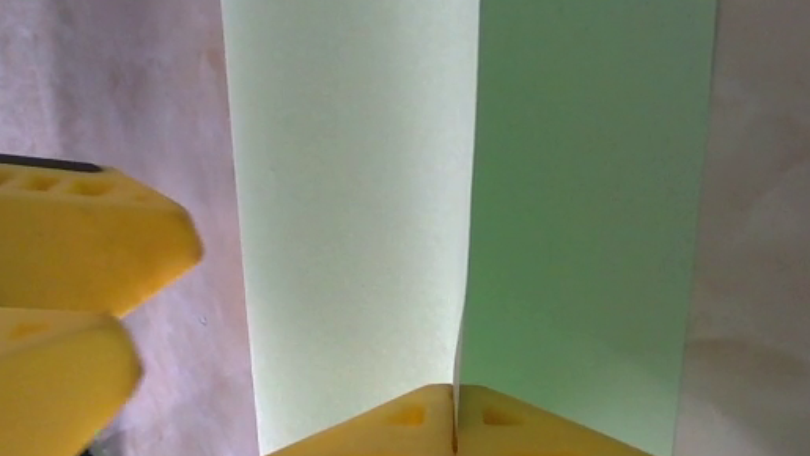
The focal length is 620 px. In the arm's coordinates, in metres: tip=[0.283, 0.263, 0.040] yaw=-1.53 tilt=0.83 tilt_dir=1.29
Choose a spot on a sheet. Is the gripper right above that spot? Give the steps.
Sheet: at (353, 115)
Going straight down, the gripper lands at: (566, 353)
Offset right in the picture ≈ -0.056 m
Offset up in the picture ≈ 0.039 m
Picture right, in the arm's axes = (cos(yaw), sin(yaw)) = (cos(-1.53), sin(-1.53)) = (0.041, -0.999)
Picture up, in the arm's axes = (-sin(yaw), cos(yaw)) = (0.999, 0.041)
Move = offset right * picture right + offset up * picture up = -0.056 * (0.041, -0.999) + 0.039 * (0.999, 0.041) = (0.037, 0.058) m
Target = tip + move = (0.283, 0.263) + (0.037, 0.058) = (0.320, 0.321) m
Length of the move = sqrt(0.037^2 + 0.058^2) = 0.069 m
Lined up (within 0.02 m)? 0.069 >= 0.02, so no
